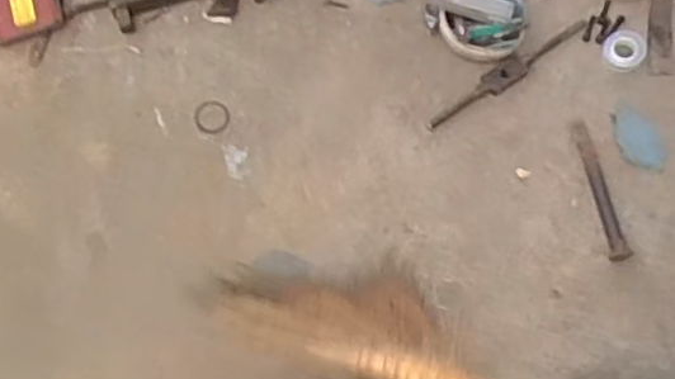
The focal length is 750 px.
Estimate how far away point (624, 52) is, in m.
1.111
